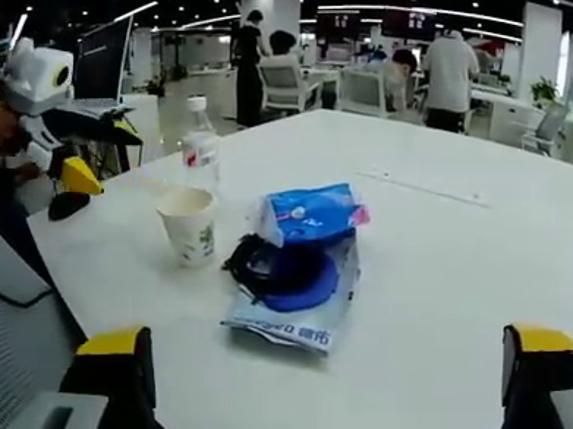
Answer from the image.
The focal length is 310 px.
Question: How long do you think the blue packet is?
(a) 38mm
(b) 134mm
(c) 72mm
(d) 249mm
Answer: b

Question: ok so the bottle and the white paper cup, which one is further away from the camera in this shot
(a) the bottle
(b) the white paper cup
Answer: a

